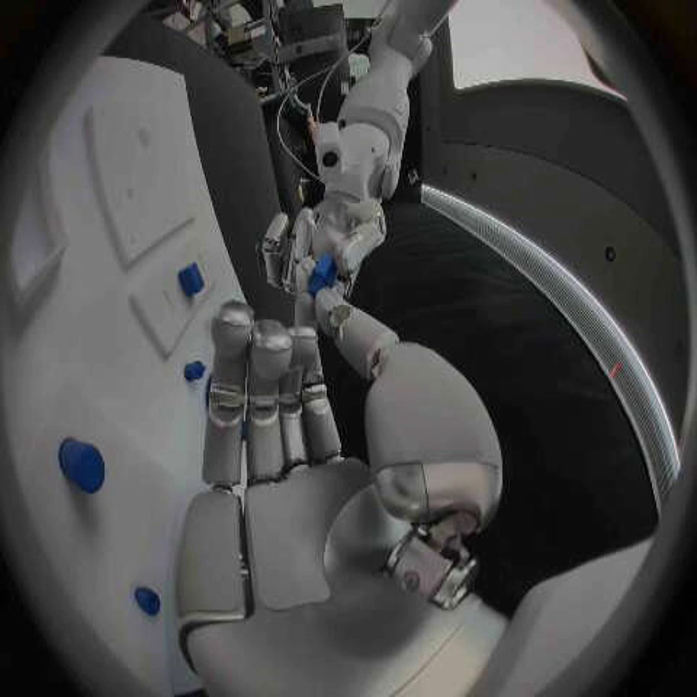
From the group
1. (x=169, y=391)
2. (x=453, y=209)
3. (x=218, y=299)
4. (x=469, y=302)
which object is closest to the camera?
(x=169, y=391)

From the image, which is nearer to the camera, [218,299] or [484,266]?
[218,299]

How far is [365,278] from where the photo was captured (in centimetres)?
120.4

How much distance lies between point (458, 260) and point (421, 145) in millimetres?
1424

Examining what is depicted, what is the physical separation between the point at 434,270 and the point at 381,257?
38.6 cm

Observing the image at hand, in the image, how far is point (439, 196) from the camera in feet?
5.90

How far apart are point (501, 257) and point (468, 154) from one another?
2.567 feet

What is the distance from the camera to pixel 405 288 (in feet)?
3.60

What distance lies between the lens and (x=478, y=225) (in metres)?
1.41

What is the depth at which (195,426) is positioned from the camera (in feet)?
0.48

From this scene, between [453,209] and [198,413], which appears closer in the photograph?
[198,413]

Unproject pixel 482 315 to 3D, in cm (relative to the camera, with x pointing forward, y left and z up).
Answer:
(89.2, -74.0, 13.2)

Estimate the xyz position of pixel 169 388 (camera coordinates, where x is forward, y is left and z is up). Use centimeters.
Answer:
(12.1, 14.1, -2.7)

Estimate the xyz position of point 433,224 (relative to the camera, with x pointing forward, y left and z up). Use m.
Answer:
(1.674, -0.877, 0.960)

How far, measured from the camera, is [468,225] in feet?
5.04

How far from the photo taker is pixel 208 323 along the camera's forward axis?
183mm

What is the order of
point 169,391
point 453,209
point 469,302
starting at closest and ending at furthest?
1. point 169,391
2. point 469,302
3. point 453,209

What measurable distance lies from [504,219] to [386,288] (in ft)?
3.70

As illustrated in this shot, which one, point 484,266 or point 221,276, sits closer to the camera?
point 221,276

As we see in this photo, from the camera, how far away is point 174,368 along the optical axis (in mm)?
131

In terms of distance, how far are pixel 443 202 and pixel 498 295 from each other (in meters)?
1.29

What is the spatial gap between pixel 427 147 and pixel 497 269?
4.658 feet

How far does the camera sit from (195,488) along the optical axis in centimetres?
12.7
